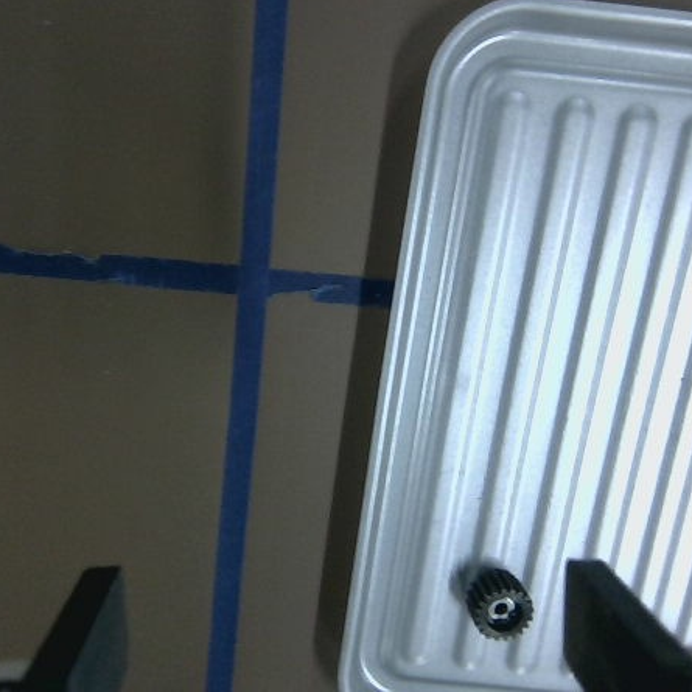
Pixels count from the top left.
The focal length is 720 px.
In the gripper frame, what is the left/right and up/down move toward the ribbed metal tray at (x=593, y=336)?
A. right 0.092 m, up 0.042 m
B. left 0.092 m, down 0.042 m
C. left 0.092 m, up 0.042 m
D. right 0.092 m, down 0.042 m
A
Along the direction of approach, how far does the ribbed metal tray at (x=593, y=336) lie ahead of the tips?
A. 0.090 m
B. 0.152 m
A
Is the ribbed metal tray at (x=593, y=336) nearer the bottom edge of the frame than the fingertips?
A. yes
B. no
B
